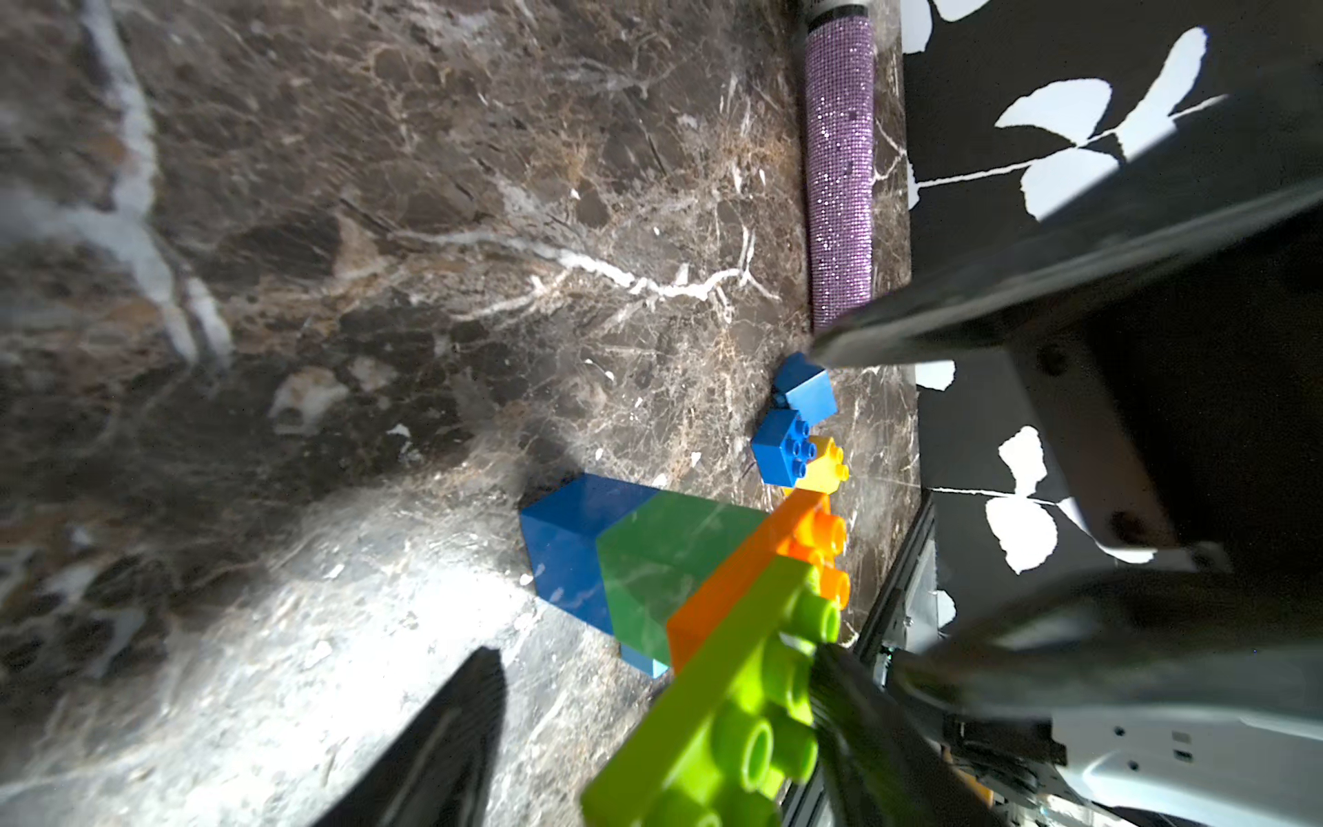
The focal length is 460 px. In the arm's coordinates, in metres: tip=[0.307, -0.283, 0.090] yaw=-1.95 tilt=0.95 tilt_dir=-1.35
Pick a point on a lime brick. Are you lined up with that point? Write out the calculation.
Lime brick: pixel (724, 717)
Spot straight below the gripper: (649, 663)
Error right in the picture ≈ -0.007 m, after correcting for the viewing angle (in raw pixels, the point is right of the landing spot)
Error up in the picture ≈ 0.002 m
Picture right, in the arm's axes = (cos(yaw), sin(yaw)) = (cos(-1.95), sin(-1.95)) = (-0.370, -0.929)
Picture up, in the arm's axes = (-sin(yaw), cos(yaw)) = (0.929, -0.370)
Move = error right · picture right + error up · picture up = -0.007 · (-0.370, -0.929) + 0.002 · (0.929, -0.370) = (0.004, 0.006) m
New position = tip + move = (0.307, -0.283) + (0.004, 0.006) = (0.311, -0.277) m
Distance to move = √(0.004² + 0.006²) = 0.007 m
Lined up (within 0.02 m)? 0.007 < 0.02, so yes
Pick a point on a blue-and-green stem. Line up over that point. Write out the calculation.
Blue-and-green stem: pixel (607, 551)
Spot straight below the gripper: (649, 663)
Error right in the picture ≈ 0.019 m, after correcting for the viewing angle (in raw pixels, the point is left of the landing spot)
Error up in the picture ≈ 0.012 m
Picture right, in the arm's axes = (cos(yaw), sin(yaw)) = (cos(-1.95), sin(-1.95)) = (-0.370, -0.929)
Picture up, in the arm's axes = (-sin(yaw), cos(yaw)) = (0.929, -0.370)
Move = error right · picture right + error up · picture up = 0.019 · (-0.370, -0.929) + 0.012 · (0.929, -0.370) = (0.004, -0.022) m
New position = tip + move = (0.307, -0.283) + (0.004, -0.022) = (0.311, -0.305) m
Distance to move = √(0.004² + (-0.022)²) = 0.022 m
Lined up before the move (within 0.02 m)? 0.022 ≥ 0.02, so no
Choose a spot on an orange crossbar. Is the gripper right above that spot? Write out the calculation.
Orange crossbar: pixel (745, 573)
Spot straight below the gripper: (649, 663)
Error right in the picture ≈ 0.021 m
Error up in the picture ≈ 0.014 m
Picture right, in the arm's axes = (cos(yaw), sin(yaw)) = (cos(-1.95), sin(-1.95)) = (-0.370, -0.929)
Picture up, in the arm's axes = (-sin(yaw), cos(yaw)) = (0.929, -0.370)
Move = error right · picture right + error up · picture up = 0.021 · (-0.370, -0.929) + 0.014 · (0.929, -0.370) = (0.005, -0.025) m
New position = tip + move = (0.307, -0.283) + (0.005, -0.025) = (0.312, -0.308) m
Distance to move = √(0.005² + (-0.025)²) = 0.025 m
Lined up (within 0.02 m)? 0.025 ≥ 0.02, so no
